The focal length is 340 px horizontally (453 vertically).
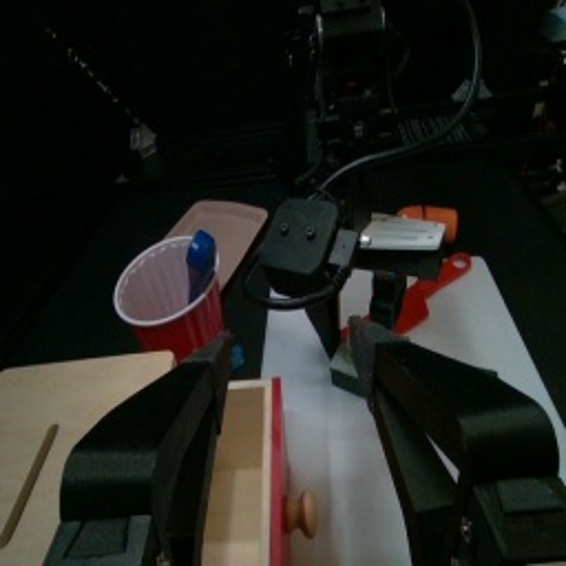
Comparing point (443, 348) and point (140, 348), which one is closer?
point (443, 348)

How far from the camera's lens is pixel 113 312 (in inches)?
18.27

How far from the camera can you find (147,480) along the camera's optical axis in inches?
2.75

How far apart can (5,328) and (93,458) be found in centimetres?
49.6

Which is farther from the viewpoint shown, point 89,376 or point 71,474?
point 89,376

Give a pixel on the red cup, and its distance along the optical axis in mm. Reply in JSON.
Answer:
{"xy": [166, 299], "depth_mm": 360}

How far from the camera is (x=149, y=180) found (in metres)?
0.674

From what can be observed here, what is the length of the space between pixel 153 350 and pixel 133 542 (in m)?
0.242

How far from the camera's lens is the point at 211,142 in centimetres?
75.5

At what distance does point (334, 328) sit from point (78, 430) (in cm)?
21.4

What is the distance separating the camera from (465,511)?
73 mm

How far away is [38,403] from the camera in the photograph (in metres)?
0.238

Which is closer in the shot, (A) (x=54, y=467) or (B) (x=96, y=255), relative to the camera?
(A) (x=54, y=467)

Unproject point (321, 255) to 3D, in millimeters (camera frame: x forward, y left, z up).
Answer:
(232, -26, 17)

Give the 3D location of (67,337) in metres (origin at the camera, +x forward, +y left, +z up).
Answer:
(0.449, 0.287, -0.047)

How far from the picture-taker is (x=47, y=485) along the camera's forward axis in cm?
20.2

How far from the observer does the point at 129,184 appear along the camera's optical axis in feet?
2.199

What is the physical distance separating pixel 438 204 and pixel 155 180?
1.686ft
